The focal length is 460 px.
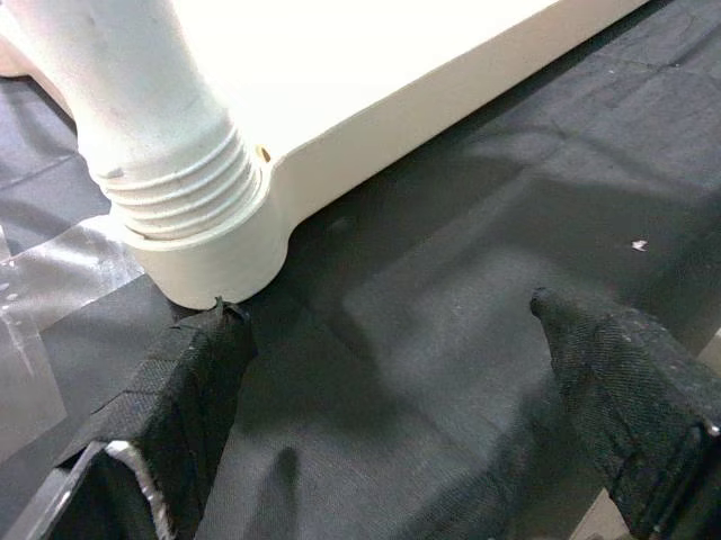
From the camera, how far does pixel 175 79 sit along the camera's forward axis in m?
0.120

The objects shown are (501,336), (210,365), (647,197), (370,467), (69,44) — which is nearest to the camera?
(210,365)

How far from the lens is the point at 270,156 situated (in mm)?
167

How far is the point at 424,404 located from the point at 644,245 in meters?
0.116

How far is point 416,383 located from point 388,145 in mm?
108

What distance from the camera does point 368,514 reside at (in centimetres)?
13.4

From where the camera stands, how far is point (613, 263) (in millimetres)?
185

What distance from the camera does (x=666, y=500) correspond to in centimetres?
6.4

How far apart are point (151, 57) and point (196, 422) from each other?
0.091m

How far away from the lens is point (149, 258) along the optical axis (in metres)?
0.155

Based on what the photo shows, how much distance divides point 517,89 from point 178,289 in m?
0.214

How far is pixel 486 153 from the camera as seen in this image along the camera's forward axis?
232mm

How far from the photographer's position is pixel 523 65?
0.805 ft

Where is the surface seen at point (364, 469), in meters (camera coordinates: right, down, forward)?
(0.001, 0.062, 0.142)

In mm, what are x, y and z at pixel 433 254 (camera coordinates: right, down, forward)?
(31, -6, 198)

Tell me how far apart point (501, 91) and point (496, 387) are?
6.51 inches

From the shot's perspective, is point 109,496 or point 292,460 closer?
point 109,496

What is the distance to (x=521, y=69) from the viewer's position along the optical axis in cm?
24.5

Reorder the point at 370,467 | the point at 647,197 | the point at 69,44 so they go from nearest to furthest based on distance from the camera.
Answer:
the point at 69,44 < the point at 370,467 < the point at 647,197

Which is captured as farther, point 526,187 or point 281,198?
point 526,187

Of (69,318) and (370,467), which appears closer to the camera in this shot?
(370,467)

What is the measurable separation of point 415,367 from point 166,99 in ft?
0.378

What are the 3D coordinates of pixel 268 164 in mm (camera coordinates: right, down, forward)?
(-33, -37, 163)
